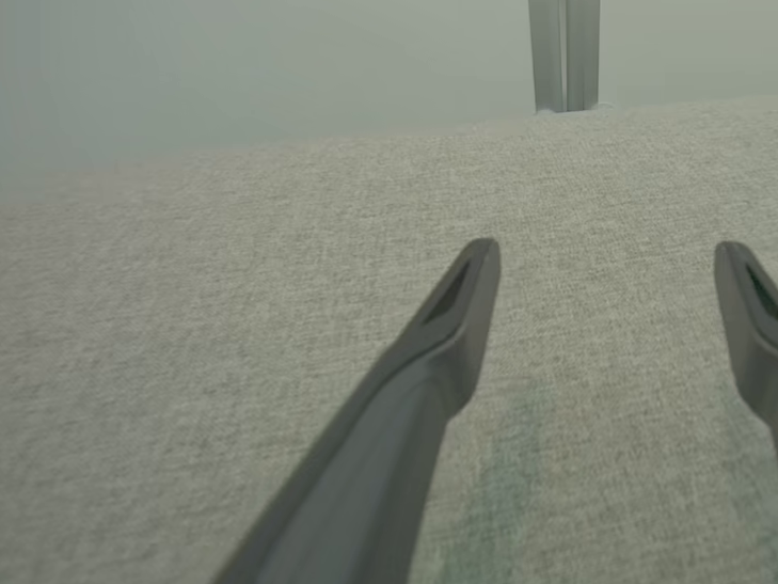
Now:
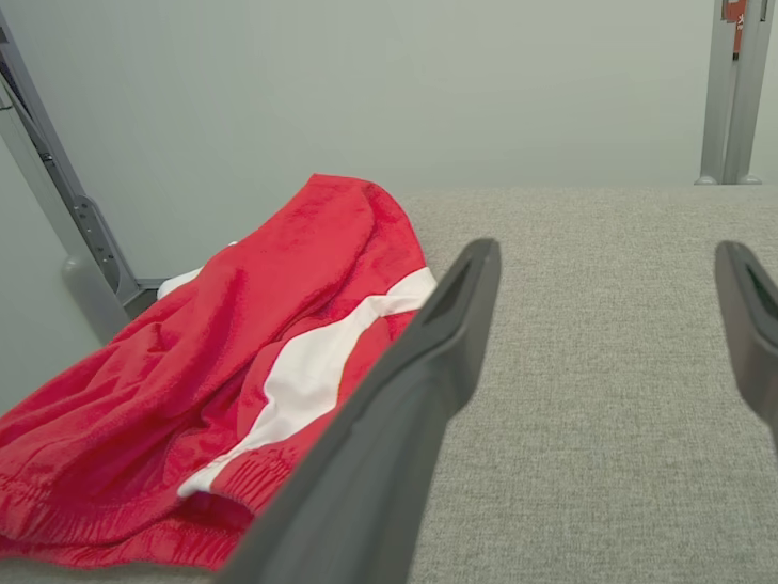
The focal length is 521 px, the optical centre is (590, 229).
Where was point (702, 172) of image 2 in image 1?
[539, 102]
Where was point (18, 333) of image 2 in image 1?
out of view
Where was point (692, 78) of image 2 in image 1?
out of view
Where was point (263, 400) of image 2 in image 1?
out of view
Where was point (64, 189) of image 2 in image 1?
out of view
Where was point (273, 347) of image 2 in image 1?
out of view
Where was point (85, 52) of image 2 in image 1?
out of view
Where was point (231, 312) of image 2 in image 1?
out of view
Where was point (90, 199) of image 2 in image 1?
out of view
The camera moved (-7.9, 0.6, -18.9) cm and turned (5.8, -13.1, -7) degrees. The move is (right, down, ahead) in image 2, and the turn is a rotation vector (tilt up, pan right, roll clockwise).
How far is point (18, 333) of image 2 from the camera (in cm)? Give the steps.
Same point in image 1: out of view, so can't triangulate
Depth ≈ 54.8 cm
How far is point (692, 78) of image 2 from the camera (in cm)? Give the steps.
Same point in image 1: out of view, so can't triangulate
Depth ≈ 73.1 cm
